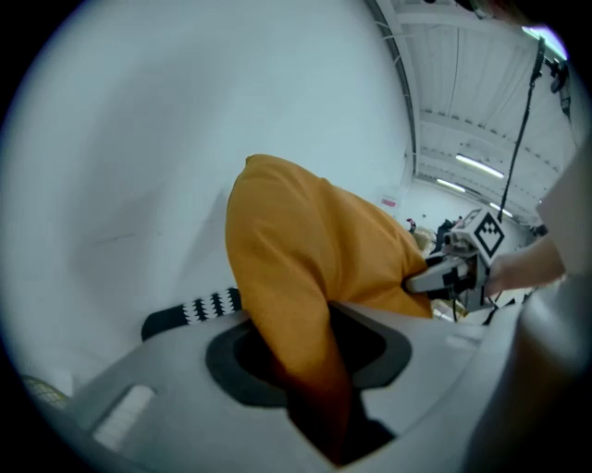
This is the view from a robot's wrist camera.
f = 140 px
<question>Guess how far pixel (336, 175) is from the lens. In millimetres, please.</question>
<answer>1004 mm or so.</answer>
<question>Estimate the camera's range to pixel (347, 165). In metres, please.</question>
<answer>Pixel (347, 165) sits about 1.070 m away.</answer>
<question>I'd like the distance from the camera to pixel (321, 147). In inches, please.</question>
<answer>It's roughly 31.0 in from the lens.</answer>
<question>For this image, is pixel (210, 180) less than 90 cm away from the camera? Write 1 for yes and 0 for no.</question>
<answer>1</answer>
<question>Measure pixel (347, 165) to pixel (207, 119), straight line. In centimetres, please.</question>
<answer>Just about 104.1 cm.</answer>
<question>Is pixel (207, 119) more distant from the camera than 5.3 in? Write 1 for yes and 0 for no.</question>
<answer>1</answer>
